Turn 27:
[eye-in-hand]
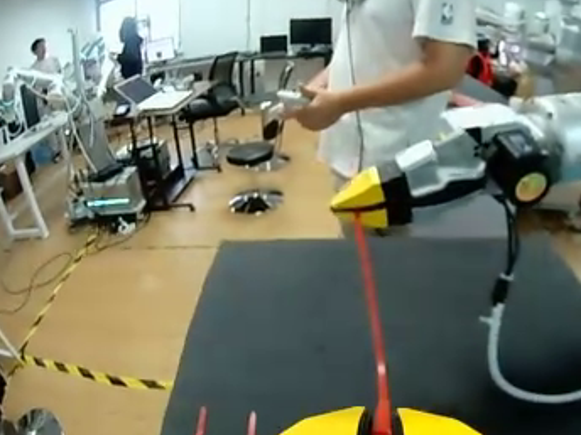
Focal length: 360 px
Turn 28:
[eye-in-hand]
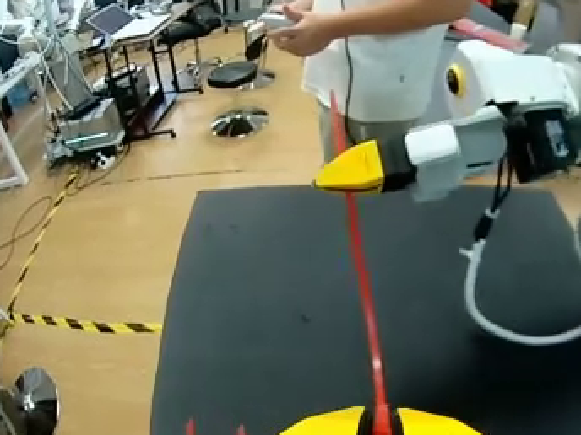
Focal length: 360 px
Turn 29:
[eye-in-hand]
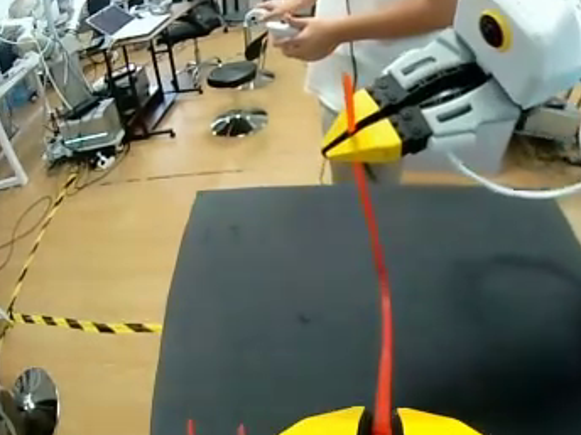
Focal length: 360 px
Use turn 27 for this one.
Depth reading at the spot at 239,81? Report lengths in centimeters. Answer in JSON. {"estimate_cm": 459}
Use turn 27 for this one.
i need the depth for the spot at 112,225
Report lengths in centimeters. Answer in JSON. {"estimate_cm": 235}
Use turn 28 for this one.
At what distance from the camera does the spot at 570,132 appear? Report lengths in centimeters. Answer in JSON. {"estimate_cm": 19}
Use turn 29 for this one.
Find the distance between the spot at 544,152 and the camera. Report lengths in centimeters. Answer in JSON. {"estimate_cm": 194}
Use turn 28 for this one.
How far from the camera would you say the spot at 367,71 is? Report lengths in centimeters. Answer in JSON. {"estimate_cm": 66}
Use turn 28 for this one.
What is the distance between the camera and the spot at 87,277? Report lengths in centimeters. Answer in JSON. {"estimate_cm": 154}
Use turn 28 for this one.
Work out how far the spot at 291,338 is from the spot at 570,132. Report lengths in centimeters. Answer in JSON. {"estimate_cm": 38}
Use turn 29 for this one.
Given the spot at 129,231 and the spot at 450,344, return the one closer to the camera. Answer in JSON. {"estimate": "spot at 450,344"}
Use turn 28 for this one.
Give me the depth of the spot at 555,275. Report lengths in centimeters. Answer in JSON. {"estimate_cm": 44}
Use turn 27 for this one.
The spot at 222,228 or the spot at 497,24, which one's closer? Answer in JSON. {"estimate": "spot at 497,24"}
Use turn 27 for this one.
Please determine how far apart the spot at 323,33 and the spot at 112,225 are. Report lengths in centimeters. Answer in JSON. {"estimate_cm": 314}
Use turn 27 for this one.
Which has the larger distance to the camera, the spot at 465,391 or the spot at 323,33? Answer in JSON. {"estimate": "spot at 323,33"}
